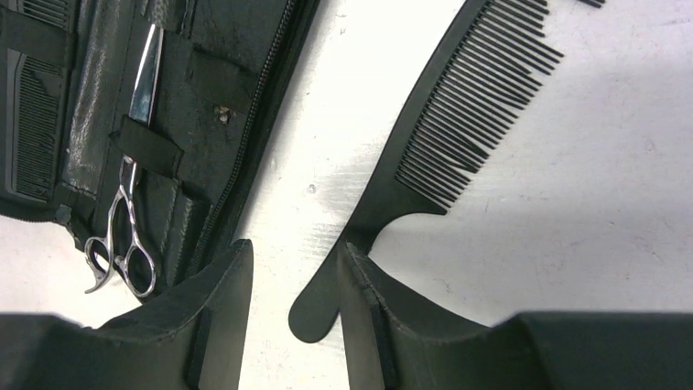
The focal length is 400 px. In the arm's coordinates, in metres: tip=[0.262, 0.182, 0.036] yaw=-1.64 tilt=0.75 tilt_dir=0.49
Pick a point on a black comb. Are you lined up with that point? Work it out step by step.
Black comb: at (492, 60)
Going straight down, the gripper lands at: (326, 225)
Error right in the picture ≈ 0.060 m
Error up in the picture ≈ 0.067 m
Picture right, in the arm's axes = (cos(yaw), sin(yaw)) = (cos(-1.64), sin(-1.64)) = (-0.069, -0.998)
Picture up, in the arm's axes = (-sin(yaw), cos(yaw)) = (0.998, -0.069)
Move = error right · picture right + error up · picture up = 0.060 · (-0.069, -0.998) + 0.067 · (0.998, -0.069) = (0.063, -0.065) m
New position = tip + move = (0.262, 0.182) + (0.063, -0.065) = (0.325, 0.117) m
Length of the move = √(0.063² + (-0.065)²) = 0.091 m
Lined up (within 0.02 m)? 0.091 ≥ 0.02, so no
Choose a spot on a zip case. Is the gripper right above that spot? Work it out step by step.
Zip case: at (31, 44)
Going straight down, the gripper lands at: (326, 225)
Error right in the picture ≈ -0.153 m
Error up in the picture ≈ 0.081 m
Picture right, in the arm's axes = (cos(yaw), sin(yaw)) = (cos(-1.64), sin(-1.64)) = (-0.069, -0.998)
Picture up, in the arm's axes = (-sin(yaw), cos(yaw)) = (0.998, -0.069)
Move = error right · picture right + error up · picture up = -0.153 · (-0.069, -0.998) + 0.081 · (0.998, -0.069) = (0.091, 0.147) m
New position = tip + move = (0.262, 0.182) + (0.091, 0.147) = (0.353, 0.329) m
Length of the move = √(0.091² + 0.147²) = 0.173 m
Lined up (within 0.02 m)? 0.173 ≥ 0.02, so no
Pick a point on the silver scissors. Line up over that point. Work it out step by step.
Silver scissors: at (98, 248)
Going straight down, the gripper lands at: (326, 225)
Error right in the picture ≈ -0.139 m
Error up in the picture ≈ -0.032 m
Picture right, in the arm's axes = (cos(yaw), sin(yaw)) = (cos(-1.64), sin(-1.64)) = (-0.069, -0.998)
Picture up, in the arm's axes = (-sin(yaw), cos(yaw)) = (0.998, -0.069)
Move = error right · picture right + error up · picture up = -0.139 · (-0.069, -0.998) + (-0.032) · (0.998, -0.069) = (-0.022, 0.141) m
New position = tip + move = (0.262, 0.182) + (-0.022, 0.141) = (0.240, 0.323) m
Length of the move = √((-0.022)² + 0.141²) = 0.143 m
Already lined up (within 0.02 m)? 0.143 ≥ 0.02, so no
